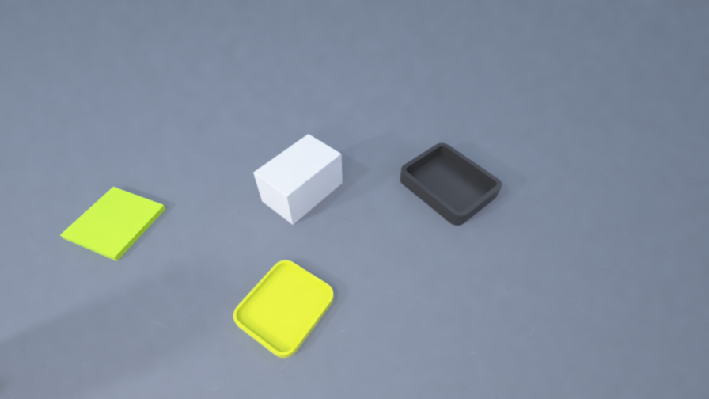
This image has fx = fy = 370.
Input: Determine whether the box at pixel column 299, row 177 or the tray at pixel column 449, row 183 is closer to the camera.
Output: the box
Input: Say the depth of the tile at pixel column 114, row 223.
Output: approx. 54.7 cm
Input: Tell me how far into the scene pixel column 289, row 210 sits, measured from the camera.
Output: approx. 53.2 cm
